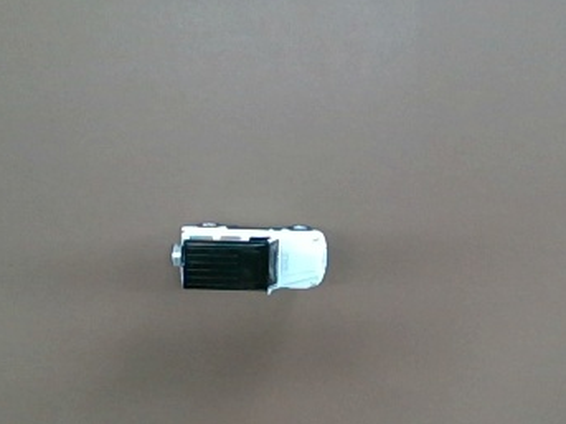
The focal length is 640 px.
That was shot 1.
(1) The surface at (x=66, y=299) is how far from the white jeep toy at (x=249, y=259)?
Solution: 0.180 metres
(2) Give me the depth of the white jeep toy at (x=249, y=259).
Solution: 0.527 metres
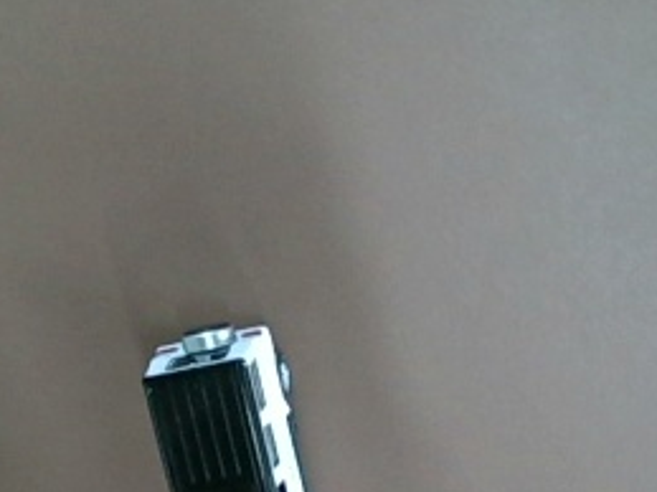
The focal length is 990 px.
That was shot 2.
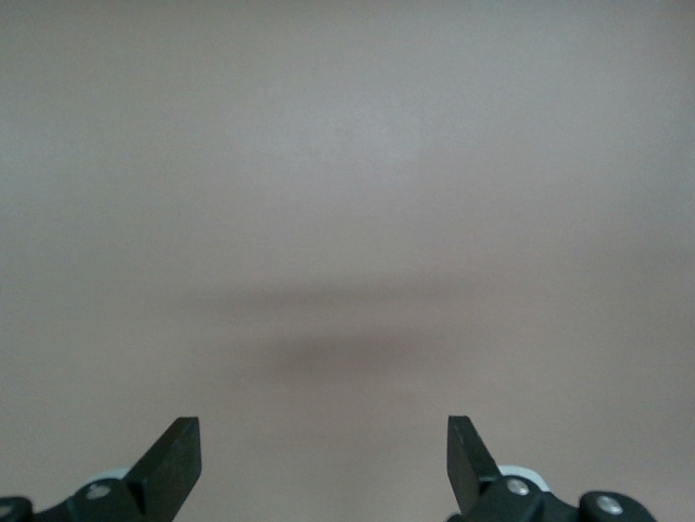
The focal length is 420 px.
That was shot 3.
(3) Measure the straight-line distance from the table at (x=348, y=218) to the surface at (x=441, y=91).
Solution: 0.200 metres
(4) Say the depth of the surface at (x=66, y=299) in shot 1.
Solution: 0.576 metres
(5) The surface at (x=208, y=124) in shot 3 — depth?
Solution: 0.538 metres
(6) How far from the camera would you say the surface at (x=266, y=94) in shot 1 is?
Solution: 0.558 metres
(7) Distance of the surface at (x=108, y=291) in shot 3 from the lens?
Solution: 0.567 metres
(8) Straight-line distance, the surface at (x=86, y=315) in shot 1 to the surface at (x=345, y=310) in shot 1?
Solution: 0.237 metres
